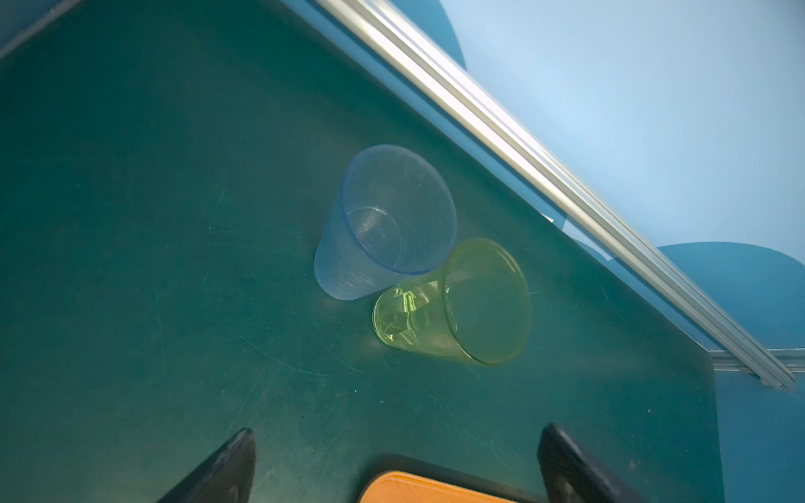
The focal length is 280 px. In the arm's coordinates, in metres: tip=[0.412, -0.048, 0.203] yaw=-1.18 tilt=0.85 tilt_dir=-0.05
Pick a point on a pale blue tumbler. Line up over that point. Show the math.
Pale blue tumbler: at (359, 266)
Going straight down, the gripper lands at: (302, 393)
Gap right in the picture ≈ 0.009 m
Gap up in the picture ≈ 0.077 m
Picture right, in the arm's axes = (cos(yaw), sin(yaw)) = (cos(-1.18), sin(-1.18)) = (0.381, -0.925)
Picture up, in the arm's axes = (-sin(yaw), cos(yaw)) = (0.925, 0.381)
Move = gap right · picture right + gap up · picture up = 0.009 · (0.381, -0.925) + 0.077 · (0.925, 0.381) = (0.075, 0.021) m
Target = tip + move = (0.412, -0.048) + (0.075, 0.021) = (0.487, -0.027) m
Length of the move = √(0.075² + 0.021²) = 0.078 m
Lined up already (within 0.02 m)? 0.078 ≥ 0.02, so no
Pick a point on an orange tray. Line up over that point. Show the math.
Orange tray: at (395, 486)
Going straight down, the gripper lands at: (302, 393)
Gap right in the picture ≈ 0.093 m
Gap up in the picture ≈ -0.083 m
Picture right, in the arm's axes = (cos(yaw), sin(yaw)) = (cos(-1.18), sin(-1.18)) = (0.381, -0.925)
Picture up, in the arm's axes = (-sin(yaw), cos(yaw)) = (0.925, 0.381)
Move = gap right · picture right + gap up · picture up = 0.093 · (0.381, -0.925) + (-0.083) · (0.925, 0.381) = (-0.041, -0.118) m
Target = tip + move = (0.412, -0.048) + (-0.041, -0.118) = (0.371, -0.166) m
Length of the move = √((-0.041)² + (-0.118)²) = 0.125 m
Lined up already (within 0.02 m)? 0.125 ≥ 0.02, so no
